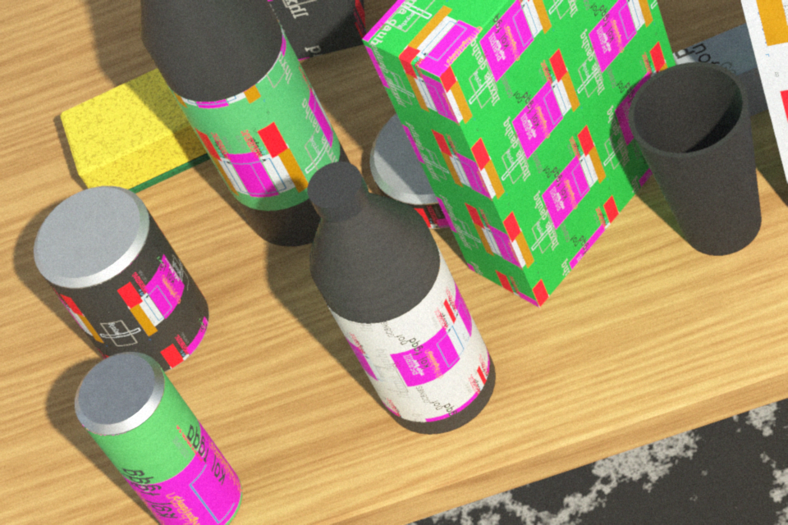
Between the bottle seen at (397, 304) and the sponge seen at (132, 135), the lens is nearest to the bottle.
The distance between the lens and the can seen at (121, 276) is 130 centimeters.
The image puts point (15, 491) at a depth of 136 centimeters.
The Euclidean distance from the bottle seen at (397, 304) to point (272, 477) measures 18 centimeters.
Between the can seen at (121, 276) and the sponge seen at (132, 135), the distance is 18 centimeters.
